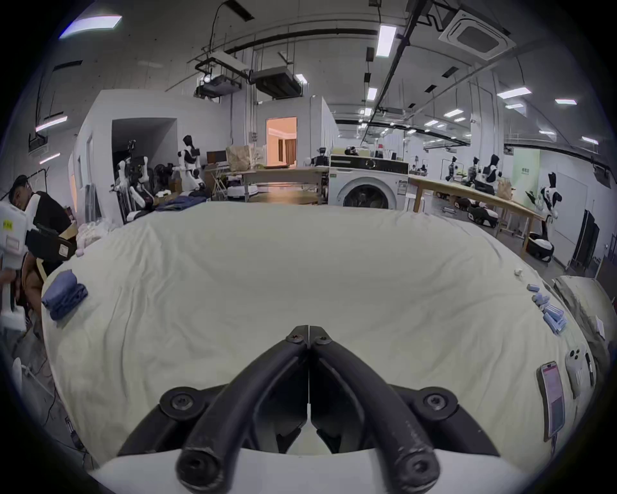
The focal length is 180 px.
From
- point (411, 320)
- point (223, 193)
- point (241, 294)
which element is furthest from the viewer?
point (223, 193)

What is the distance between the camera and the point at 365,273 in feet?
1.220

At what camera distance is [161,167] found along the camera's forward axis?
3.335 metres

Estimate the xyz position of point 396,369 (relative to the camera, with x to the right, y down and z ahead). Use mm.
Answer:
(112, 156, 181)

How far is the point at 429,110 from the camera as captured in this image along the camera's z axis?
5.331 metres

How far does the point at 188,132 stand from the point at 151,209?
3.097 meters

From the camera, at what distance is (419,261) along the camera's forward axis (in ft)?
1.340

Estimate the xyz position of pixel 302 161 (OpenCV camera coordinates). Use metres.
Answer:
(-0.211, -2.913, 5.827)

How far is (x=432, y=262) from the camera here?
40.3 centimetres

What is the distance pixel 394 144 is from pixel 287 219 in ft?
26.469

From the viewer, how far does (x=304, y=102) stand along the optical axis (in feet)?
15.977

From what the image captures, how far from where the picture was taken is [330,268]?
0.392m

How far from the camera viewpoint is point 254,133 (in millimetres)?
5469

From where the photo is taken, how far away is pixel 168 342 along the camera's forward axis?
198 millimetres

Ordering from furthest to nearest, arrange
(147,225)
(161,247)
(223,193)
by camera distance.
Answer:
(223,193) > (147,225) > (161,247)

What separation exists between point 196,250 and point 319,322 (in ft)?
1.308

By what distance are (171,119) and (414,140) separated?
8742 mm

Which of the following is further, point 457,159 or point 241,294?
point 457,159

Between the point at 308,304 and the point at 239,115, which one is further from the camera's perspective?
the point at 239,115

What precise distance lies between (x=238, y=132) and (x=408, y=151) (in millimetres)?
6779

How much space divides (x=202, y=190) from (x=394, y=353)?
13.303ft

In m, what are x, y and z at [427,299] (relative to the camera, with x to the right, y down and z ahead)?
(0.224, 0.099, 0.289)

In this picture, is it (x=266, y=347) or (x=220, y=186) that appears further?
(x=220, y=186)
